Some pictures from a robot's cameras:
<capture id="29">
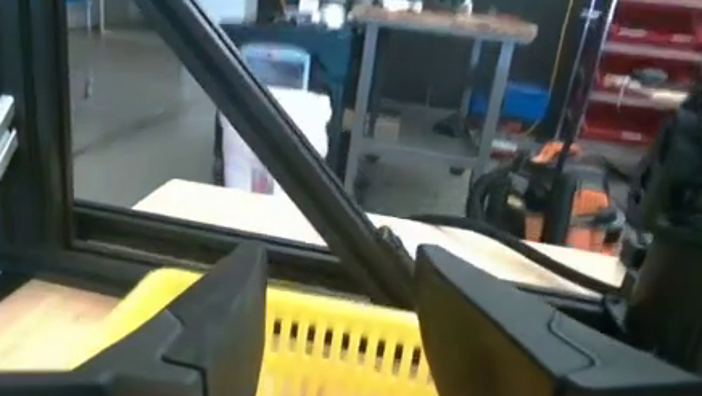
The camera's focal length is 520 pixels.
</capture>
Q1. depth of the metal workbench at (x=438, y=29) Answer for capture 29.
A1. ~2.2 meters

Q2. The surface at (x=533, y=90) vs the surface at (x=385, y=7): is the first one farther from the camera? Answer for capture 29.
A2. yes

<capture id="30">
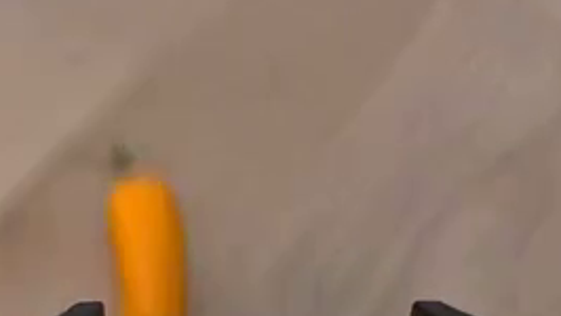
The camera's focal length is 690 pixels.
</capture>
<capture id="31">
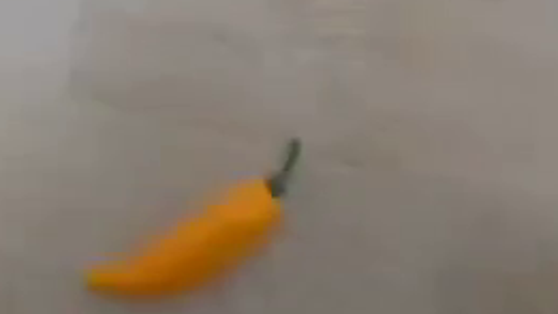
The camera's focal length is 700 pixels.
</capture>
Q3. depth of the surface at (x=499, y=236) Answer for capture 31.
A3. ~0.2 meters

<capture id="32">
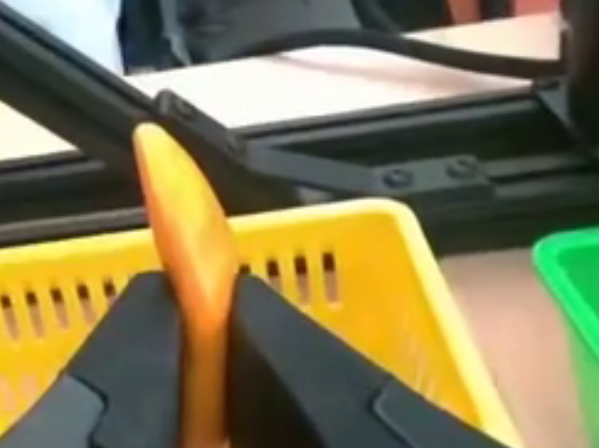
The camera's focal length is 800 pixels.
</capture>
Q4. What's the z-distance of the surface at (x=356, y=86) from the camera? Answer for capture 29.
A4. ~2.3 meters

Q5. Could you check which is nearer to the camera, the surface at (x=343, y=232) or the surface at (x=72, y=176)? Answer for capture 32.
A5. the surface at (x=343, y=232)

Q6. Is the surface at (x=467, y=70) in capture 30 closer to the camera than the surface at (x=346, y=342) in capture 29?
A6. yes

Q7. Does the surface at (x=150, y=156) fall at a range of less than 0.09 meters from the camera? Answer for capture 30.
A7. no

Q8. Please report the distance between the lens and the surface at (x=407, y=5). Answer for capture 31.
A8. ~0.2 meters

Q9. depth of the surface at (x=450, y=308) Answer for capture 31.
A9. ~0.2 meters

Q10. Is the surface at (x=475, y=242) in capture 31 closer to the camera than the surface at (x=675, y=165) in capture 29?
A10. yes

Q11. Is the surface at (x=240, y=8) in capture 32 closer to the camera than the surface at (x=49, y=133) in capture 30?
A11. no

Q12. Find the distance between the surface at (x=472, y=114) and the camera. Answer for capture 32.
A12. ~0.3 meters

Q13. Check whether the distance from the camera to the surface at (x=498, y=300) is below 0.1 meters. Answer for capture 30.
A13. no

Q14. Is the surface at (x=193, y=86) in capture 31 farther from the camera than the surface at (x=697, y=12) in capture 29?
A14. no

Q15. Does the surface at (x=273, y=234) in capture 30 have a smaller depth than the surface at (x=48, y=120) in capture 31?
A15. yes

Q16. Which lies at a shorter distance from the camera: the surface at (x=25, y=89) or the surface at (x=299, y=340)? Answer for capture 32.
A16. the surface at (x=299, y=340)

